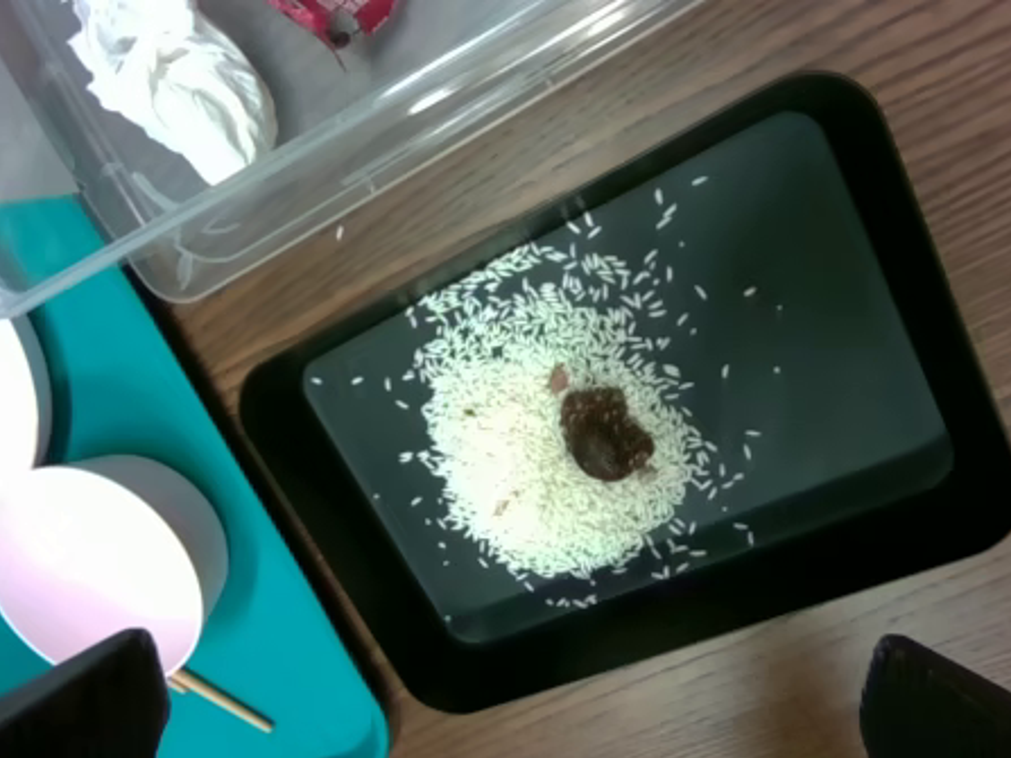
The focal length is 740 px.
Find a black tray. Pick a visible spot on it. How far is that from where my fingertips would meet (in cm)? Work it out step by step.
Where the fingertips would meet: pixel (507, 674), depth: about 9.5 cm
Black tray: pixel (880, 494), depth: about 31.0 cm
Forward = object depth - fingertip depth = 31.0 - 9.5 = 21.5 cm
Right of the fingertips: about 15.8 cm
Down from the fingertips: about 0.3 cm
Straight-line distance = sqrt(forward^2 + right^2 + down^2) = sqrt(21.5^2 + 15.8^2 + 0.3^2) = 26.7 cm
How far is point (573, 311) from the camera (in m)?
0.310
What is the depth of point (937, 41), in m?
0.257
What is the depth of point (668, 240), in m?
0.294
